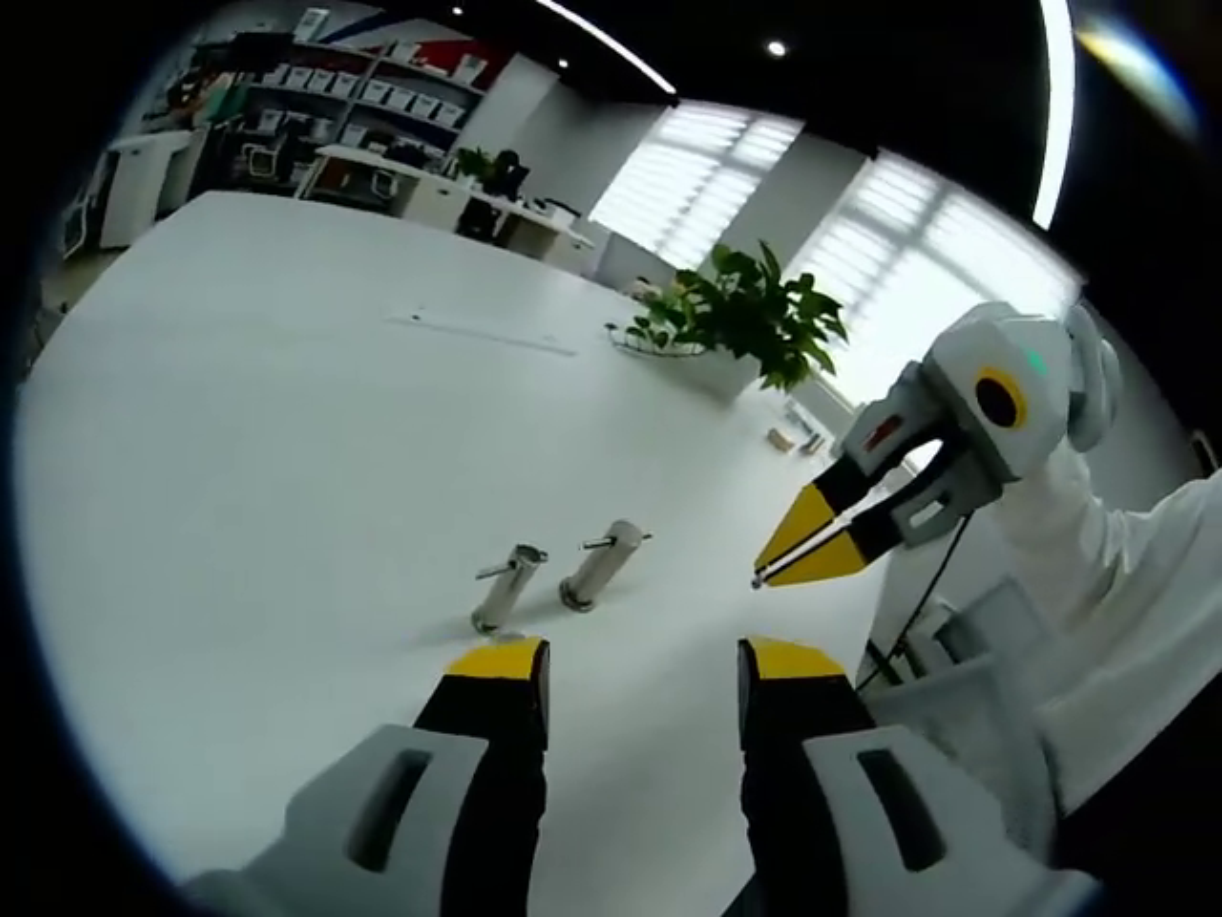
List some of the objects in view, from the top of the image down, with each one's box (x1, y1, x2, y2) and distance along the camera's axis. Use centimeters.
white window blind: [590, 103, 800, 267]; 282.9 cm
white desk: [294, 145, 594, 273]; 191.7 cm
green potted plant: [454, 147, 495, 185]; 224.9 cm
black office chair: [456, 149, 529, 243]; 294.3 cm
white window blind: [787, 155, 1081, 405]; 187.0 cm
green potted plant: [621, 243, 848, 399]; 80.2 cm
silver metal cylinder: [559, 520, 651, 613]; 23.6 cm
silver metal cylinder: [472, 544, 548, 634]; 17.0 cm

